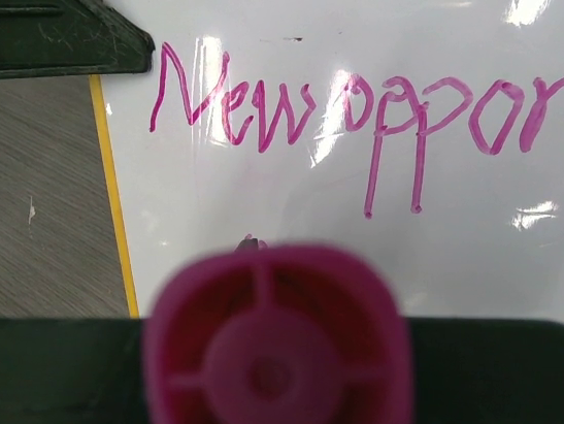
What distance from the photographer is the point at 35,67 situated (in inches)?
6.26

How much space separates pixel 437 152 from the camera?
0.462 feet

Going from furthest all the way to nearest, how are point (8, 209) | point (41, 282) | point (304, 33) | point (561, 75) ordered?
point (8, 209)
point (41, 282)
point (304, 33)
point (561, 75)

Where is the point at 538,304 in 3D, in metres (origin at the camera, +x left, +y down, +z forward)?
(-0.094, 0.034, 0.147)

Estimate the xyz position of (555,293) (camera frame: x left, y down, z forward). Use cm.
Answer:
(-9.8, 2.9, 14.4)

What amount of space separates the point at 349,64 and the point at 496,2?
0.047 metres

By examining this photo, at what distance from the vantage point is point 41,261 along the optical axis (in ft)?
1.010

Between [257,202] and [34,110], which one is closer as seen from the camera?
[257,202]

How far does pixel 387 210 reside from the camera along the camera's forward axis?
155 mm

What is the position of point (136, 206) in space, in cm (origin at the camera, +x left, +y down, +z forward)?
(7.0, -0.3, 19.5)

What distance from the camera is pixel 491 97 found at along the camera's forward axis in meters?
0.129

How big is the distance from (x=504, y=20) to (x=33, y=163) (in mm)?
349

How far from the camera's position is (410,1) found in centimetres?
12.6

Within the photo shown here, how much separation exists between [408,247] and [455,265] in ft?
0.060

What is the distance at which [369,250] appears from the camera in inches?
6.41

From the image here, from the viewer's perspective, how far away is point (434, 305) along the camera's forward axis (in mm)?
162

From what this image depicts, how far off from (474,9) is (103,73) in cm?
13.9

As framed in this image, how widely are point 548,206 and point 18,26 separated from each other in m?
0.204

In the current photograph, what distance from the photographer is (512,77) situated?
0.125 meters

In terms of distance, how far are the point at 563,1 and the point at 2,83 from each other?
43.1 centimetres

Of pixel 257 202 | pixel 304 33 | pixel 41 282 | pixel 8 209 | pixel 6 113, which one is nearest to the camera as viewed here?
pixel 304 33

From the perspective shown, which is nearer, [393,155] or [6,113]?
[393,155]

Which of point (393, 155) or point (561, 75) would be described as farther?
point (393, 155)
